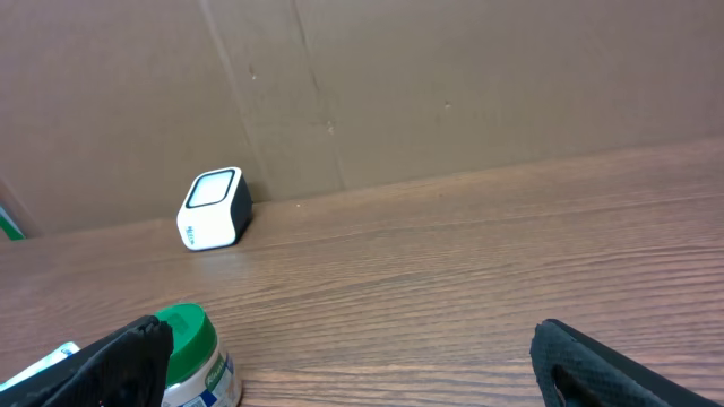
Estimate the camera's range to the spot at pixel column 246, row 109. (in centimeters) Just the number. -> 62.5
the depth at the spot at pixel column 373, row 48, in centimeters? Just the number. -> 54.5
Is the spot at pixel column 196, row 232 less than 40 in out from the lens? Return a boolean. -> True
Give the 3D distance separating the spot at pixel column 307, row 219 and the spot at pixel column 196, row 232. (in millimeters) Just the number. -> 169
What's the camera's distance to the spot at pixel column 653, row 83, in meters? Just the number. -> 0.505
